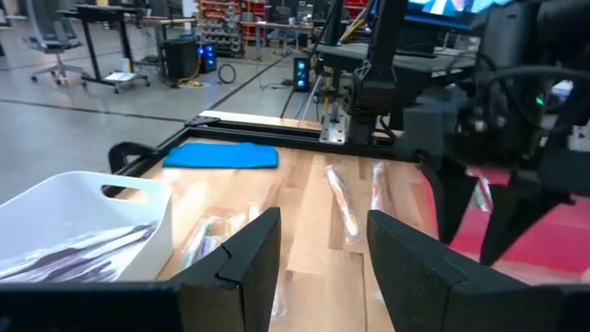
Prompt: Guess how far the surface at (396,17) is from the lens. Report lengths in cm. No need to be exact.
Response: 46cm

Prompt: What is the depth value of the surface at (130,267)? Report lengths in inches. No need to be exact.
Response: 10in

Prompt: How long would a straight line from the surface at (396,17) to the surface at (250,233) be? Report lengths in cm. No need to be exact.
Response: 49cm

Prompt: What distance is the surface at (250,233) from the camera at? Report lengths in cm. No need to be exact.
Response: 8cm

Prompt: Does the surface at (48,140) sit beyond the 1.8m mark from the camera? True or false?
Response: true

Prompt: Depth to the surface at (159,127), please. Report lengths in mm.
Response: 2830mm

